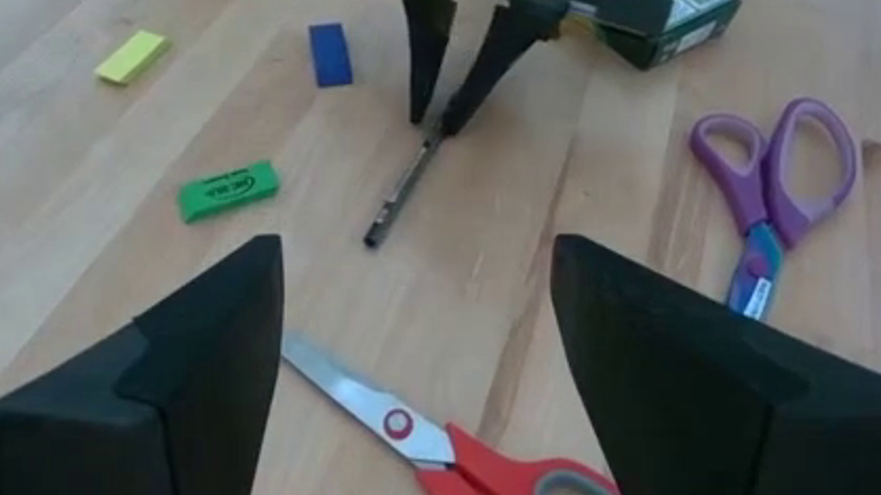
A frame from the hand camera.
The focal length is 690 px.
Suppose the blue eraser located at x=323, y=34 is rotated so it points at the yellow eraser located at x=127, y=62. Does it then point left or right in the camera's view?
left
A gripper heading camera-left to come level with the green eraser located at x=211, y=194 halts here. Which error is this, overshot or stopped short?
stopped short
If I poke the green eraser located at x=211, y=194 on its left side, will it slide toward the centre of the photo?
yes
Which direction, left or right, should a viewer glance to move from the blue eraser located at x=323, y=34 over to the yellow eraser located at x=127, y=62 in this picture?
left
If you read the image row by row starting at the bottom edge, which of the blue eraser located at x=323, y=34 or the green eraser located at x=211, y=194 comes up first?
the green eraser
